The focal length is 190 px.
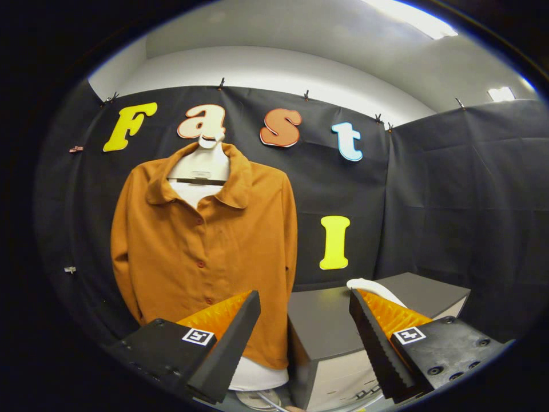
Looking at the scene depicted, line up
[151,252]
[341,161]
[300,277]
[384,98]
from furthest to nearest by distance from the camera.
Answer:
[384,98]
[341,161]
[300,277]
[151,252]

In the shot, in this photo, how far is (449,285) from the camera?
0.346 m

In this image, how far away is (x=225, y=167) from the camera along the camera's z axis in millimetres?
404

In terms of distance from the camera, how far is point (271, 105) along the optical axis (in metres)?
0.918

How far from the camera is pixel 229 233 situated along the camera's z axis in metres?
0.367

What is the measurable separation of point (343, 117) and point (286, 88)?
1.437ft

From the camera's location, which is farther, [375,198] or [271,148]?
[375,198]

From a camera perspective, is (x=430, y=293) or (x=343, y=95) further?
(x=343, y=95)

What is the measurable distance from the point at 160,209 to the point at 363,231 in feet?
3.279

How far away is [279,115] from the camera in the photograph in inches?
36.15

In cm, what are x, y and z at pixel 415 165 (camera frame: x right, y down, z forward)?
(86.2, -30.8, 90.2)

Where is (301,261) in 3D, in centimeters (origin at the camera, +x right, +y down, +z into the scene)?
(12.6, 31.4, 88.5)

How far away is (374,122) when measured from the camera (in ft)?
3.632

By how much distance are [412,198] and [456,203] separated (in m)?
0.300

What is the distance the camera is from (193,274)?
33.6cm

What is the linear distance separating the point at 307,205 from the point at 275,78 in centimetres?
101.4

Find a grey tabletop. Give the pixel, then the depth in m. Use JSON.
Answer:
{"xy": [325, 320], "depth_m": 0.329}

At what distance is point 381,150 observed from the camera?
1.070 meters

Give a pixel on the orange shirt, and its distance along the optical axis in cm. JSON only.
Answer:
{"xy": [205, 252], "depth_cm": 34.8}

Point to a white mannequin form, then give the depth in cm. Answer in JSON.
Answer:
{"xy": [200, 166], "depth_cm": 39.2}
